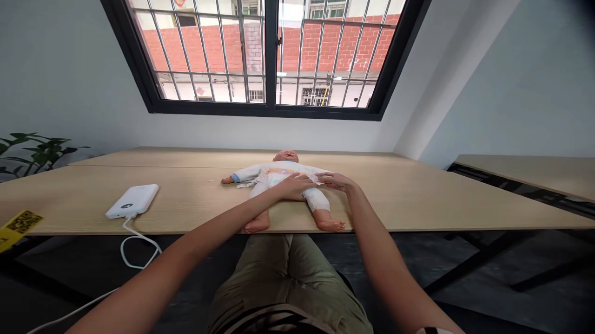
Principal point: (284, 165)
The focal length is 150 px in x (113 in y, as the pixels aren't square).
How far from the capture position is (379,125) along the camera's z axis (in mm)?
1097

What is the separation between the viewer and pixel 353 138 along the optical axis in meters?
1.219

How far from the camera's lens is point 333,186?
0.485 m

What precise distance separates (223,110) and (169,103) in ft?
0.950

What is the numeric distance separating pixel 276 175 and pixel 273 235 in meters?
0.259

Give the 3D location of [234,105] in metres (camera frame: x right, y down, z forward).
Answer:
(-0.299, -0.482, 0.881)

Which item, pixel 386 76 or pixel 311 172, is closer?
pixel 311 172

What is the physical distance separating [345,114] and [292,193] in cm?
97.3

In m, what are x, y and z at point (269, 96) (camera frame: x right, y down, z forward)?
(-0.090, -0.540, 0.857)

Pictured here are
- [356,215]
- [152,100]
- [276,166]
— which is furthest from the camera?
[152,100]

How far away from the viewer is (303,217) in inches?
15.22

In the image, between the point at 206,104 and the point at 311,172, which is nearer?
the point at 311,172

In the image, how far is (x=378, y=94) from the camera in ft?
2.958

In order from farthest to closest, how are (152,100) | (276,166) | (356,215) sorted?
(152,100) > (276,166) > (356,215)

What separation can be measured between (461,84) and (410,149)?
46.4cm

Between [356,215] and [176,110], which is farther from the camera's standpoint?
[176,110]

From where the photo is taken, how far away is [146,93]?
81.0 cm

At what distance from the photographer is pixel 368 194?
43.39 inches

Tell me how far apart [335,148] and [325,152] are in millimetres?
98

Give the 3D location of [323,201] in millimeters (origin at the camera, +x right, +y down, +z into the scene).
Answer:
(104, 123, 388)

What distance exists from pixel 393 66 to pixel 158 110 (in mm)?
1368

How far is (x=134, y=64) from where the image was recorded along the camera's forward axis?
0.743m

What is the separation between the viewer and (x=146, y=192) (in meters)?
0.428
